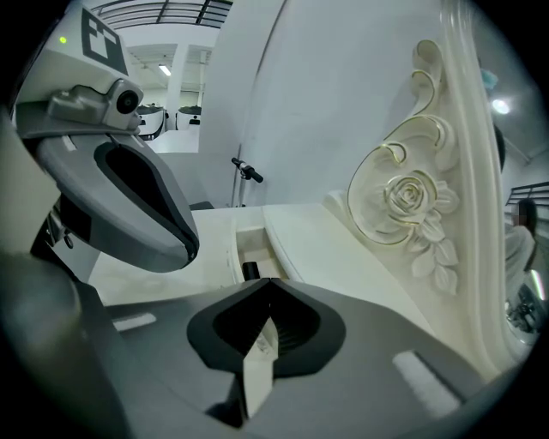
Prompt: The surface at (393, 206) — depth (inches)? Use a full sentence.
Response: The depth of the surface at (393, 206) is 4.8 inches.

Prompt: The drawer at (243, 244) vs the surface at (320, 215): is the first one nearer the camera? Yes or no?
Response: Yes.

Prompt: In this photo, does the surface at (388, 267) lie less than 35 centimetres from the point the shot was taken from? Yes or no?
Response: Yes.

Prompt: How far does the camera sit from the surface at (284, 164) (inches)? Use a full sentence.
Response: The surface at (284, 164) lies at roughly 15.3 inches from the camera.

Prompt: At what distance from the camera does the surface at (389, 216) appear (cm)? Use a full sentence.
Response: Seen from the camera, the surface at (389, 216) lies at a depth of 13.2 centimetres.

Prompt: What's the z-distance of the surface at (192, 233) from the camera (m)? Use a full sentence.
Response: The surface at (192, 233) has a depth from the camera of 0.070 metres.

